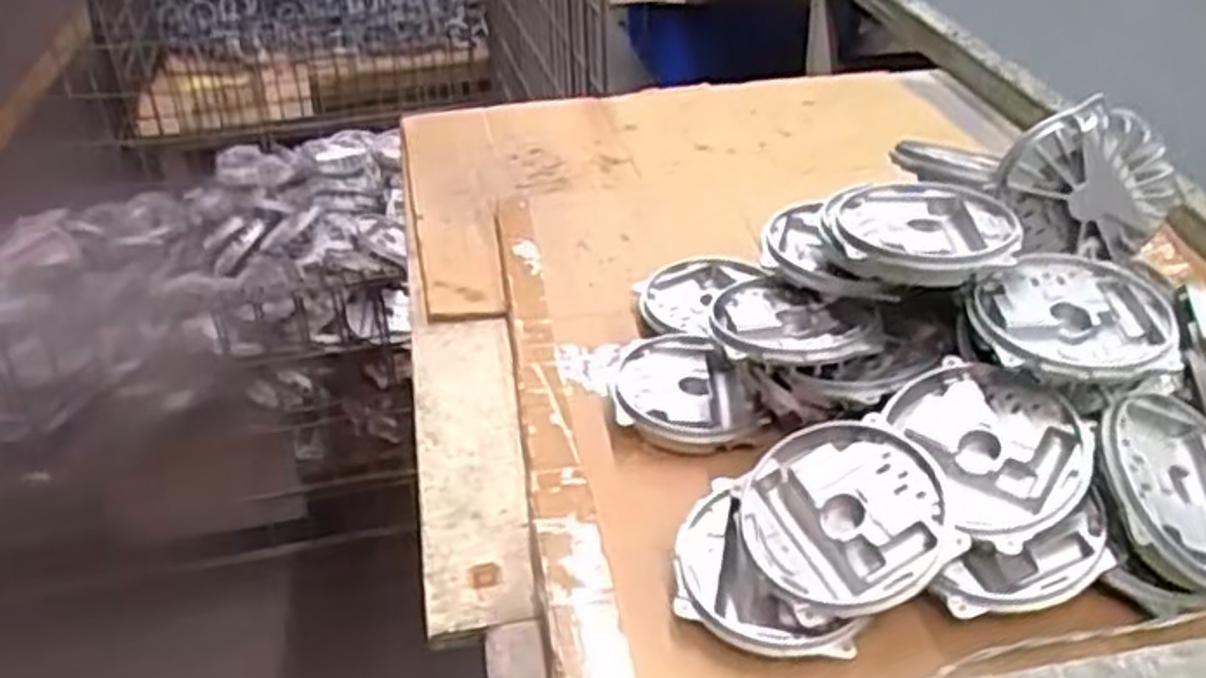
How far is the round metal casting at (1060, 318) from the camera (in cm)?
59.8
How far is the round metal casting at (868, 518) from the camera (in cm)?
55.8
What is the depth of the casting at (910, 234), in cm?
64.5
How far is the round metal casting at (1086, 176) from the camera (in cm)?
66.9
